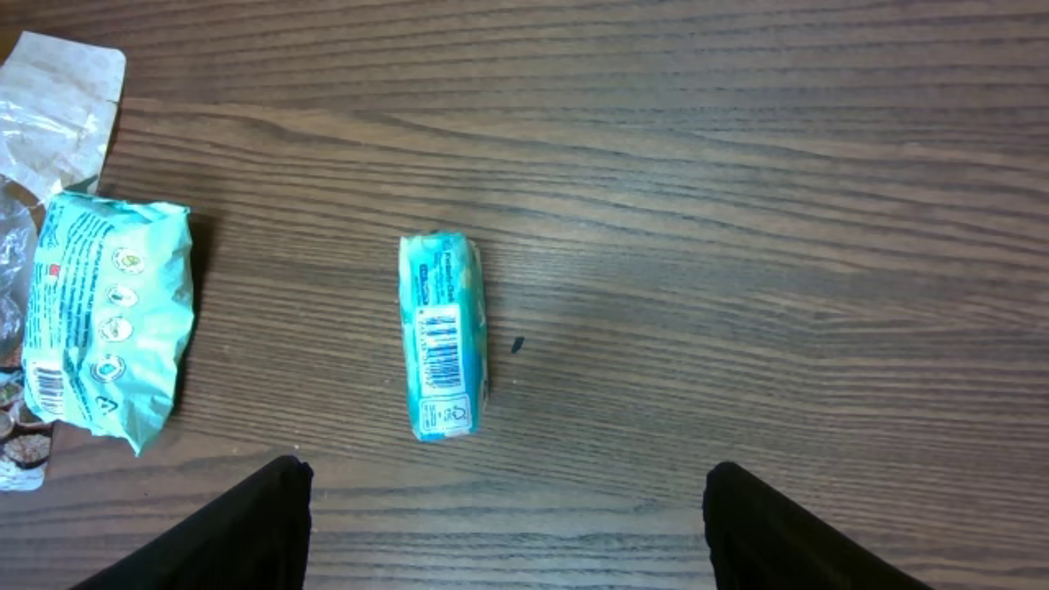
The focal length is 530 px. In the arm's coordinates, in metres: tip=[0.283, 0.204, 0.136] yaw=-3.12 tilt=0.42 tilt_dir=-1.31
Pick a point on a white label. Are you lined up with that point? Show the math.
White label: at (438, 335)
Going straight down, the gripper lands at: (555, 365)
Error right in the picture ≈ -0.040 m
Error up in the picture ≈ 0.018 m
Picture right, in the arm's axes = (cos(yaw), sin(yaw)) = (cos(-3.12), sin(-3.12)) = (-1.000, -0.022)
Picture up, in the arm's axes = (-sin(yaw), cos(yaw)) = (0.022, -1.000)
Move = error right × picture right + error up × picture up = -0.040 × (-1.000, -0.022) + 0.018 × (0.022, -1.000) = (0.040, -0.017) m
Target = tip + move = (0.283, 0.204) + (0.040, -0.017) = (0.323, 0.187) m
Distance to move = √(0.040² + (-0.017)²) = 0.043 m
Lined up (within 0.02 m)? 0.043 ≥ 0.02, so no
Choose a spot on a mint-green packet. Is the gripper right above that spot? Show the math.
Mint-green packet: at (443, 281)
Going straight down, the gripper lands at: (555, 365)
Error right in the picture ≈ -0.038 m
Error up in the picture ≈ 0.037 m
Picture right, in the arm's axes = (cos(yaw), sin(yaw)) = (cos(-3.12), sin(-3.12)) = (-1.000, -0.022)
Picture up, in the arm's axes = (-sin(yaw), cos(yaw)) = (0.022, -1.000)
Move = error right × picture right + error up × picture up = -0.038 × (-1.000, -0.022) + 0.037 × (0.022, -1.000) = (0.039, -0.036) m
Target = tip + move = (0.283, 0.204) + (0.039, -0.036) = (0.322, 0.168) m
Distance to move = √(0.039² + (-0.036)²) = 0.053 m
Lined up (within 0.02 m)? 0.053 ≥ 0.02, so no
